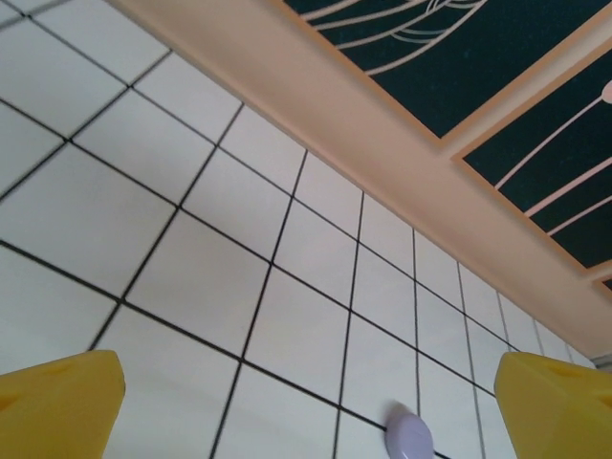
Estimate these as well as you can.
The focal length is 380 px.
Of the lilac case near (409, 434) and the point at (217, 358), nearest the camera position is the point at (217, 358).
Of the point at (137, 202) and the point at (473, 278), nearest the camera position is the point at (137, 202).
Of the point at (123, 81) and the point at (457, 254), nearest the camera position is the point at (123, 81).
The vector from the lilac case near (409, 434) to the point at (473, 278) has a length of 337mm.
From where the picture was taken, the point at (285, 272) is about 369mm away.
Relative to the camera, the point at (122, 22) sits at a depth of 413mm.
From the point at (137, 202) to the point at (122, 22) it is 239mm.
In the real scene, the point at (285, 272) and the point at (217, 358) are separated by 112mm, point to point.
